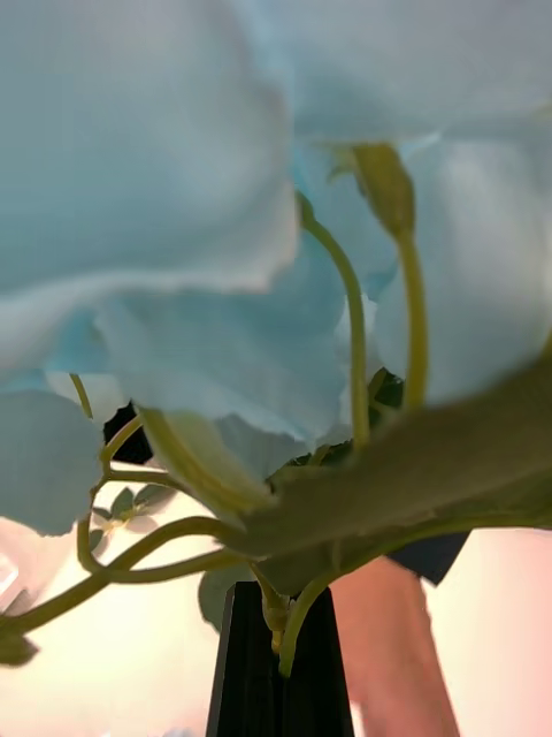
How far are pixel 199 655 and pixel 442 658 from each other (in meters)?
0.223

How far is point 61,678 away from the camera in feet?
1.506

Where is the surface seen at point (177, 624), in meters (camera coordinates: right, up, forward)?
(-0.096, -0.263, 0.464)

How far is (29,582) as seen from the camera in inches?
22.48

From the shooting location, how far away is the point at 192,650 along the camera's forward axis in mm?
439

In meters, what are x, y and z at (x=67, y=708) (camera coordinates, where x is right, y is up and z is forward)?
(-0.197, -0.328, 0.433)

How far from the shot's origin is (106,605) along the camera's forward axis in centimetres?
50.9

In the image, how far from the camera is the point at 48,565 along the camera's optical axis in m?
0.582

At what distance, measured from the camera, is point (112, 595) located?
0.516 meters

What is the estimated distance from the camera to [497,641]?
14.40 inches

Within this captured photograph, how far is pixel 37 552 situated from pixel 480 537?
555mm

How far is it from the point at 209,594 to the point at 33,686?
203 mm

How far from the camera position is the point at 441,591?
0.409 m

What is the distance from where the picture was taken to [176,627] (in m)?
0.463

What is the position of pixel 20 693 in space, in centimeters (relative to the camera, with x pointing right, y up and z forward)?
(-25.7, -33.2, 46.0)
